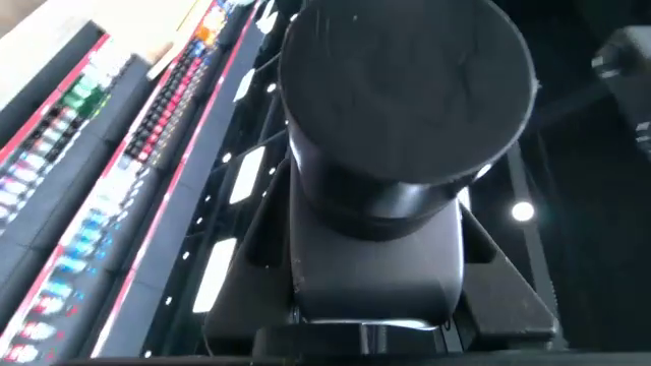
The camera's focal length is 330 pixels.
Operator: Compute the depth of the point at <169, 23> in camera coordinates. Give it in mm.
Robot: 803
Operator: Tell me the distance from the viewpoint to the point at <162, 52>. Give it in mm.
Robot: 834
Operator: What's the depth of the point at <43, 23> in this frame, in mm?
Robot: 482
